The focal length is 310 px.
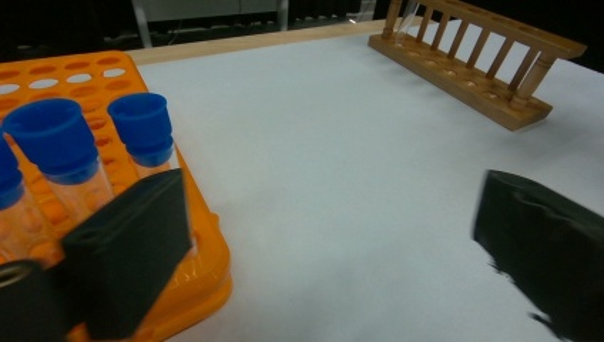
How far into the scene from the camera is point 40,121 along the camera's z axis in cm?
7.8

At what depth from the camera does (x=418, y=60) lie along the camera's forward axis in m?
0.402

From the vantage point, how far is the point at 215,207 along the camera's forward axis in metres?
0.213

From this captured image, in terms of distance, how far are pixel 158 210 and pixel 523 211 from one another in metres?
0.082

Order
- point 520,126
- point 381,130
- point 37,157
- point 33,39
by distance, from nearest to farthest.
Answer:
point 37,157 → point 381,130 → point 520,126 → point 33,39

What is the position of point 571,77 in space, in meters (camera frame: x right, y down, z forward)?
(0.386, -0.135, 0.439)

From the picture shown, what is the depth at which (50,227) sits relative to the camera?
0.090 m

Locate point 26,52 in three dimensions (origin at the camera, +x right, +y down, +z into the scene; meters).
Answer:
(-1.396, -0.607, 1.555)

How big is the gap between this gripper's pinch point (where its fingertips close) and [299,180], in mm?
127

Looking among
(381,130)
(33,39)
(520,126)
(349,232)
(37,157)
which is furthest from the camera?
(33,39)

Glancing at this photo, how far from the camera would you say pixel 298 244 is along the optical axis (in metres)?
0.197

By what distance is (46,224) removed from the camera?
0.090m

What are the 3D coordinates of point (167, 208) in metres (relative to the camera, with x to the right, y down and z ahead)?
(-0.031, 0.009, 0.071)

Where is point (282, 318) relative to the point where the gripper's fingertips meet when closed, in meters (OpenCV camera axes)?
(-0.020, 0.070, 0.049)

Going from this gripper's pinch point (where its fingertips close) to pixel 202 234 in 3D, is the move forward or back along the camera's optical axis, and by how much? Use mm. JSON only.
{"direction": "forward", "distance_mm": 26}

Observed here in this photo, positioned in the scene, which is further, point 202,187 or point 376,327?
point 202,187

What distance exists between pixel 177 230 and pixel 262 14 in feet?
7.611

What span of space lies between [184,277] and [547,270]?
11.9 cm

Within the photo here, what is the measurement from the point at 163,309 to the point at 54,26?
5.931 feet

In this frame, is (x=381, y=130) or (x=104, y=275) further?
(x=381, y=130)

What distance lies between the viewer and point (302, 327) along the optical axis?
0.160m

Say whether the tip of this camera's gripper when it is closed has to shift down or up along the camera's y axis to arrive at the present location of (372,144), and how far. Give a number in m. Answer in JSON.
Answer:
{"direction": "up", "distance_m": 0.032}

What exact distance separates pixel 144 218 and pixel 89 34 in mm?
1711

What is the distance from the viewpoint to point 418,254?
0.654ft

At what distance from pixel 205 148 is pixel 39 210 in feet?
0.549

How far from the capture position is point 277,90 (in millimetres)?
340
